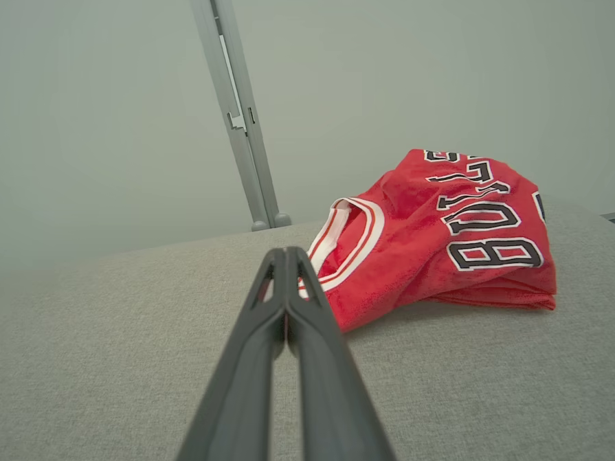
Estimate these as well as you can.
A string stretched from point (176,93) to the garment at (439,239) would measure 61.3 cm.
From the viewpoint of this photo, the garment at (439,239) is 26.7 cm away.
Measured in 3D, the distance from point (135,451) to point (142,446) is 0.6 cm.
